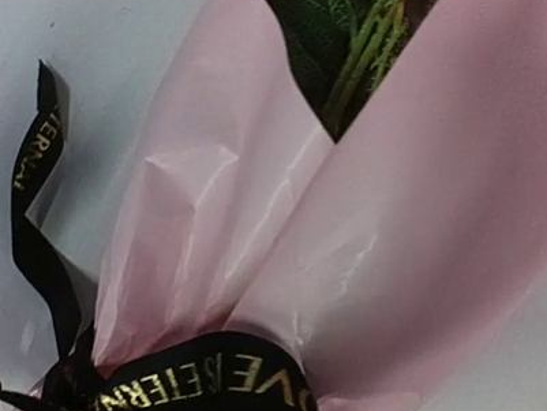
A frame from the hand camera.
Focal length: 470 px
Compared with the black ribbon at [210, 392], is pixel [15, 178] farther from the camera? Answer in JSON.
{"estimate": true}
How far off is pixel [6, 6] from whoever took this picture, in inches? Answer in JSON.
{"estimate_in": 12.2}
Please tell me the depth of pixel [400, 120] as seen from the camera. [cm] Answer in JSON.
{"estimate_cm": 11.6}
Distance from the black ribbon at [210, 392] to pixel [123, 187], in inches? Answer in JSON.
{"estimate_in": 5.7}
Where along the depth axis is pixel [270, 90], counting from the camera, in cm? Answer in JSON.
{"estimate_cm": 13.7}
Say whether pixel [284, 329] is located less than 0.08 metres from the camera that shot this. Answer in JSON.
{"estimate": false}
